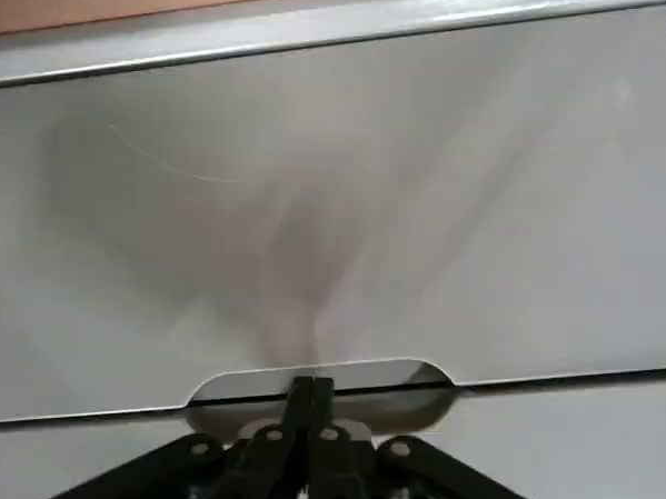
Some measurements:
Point 355,247 sits 17.1 centimetres from the camera.
Point 564,26 and point 241,385 sit about 19.2 centimetres from each other.
Point 286,160 and point 400,168 are 4.6 centimetres apart.
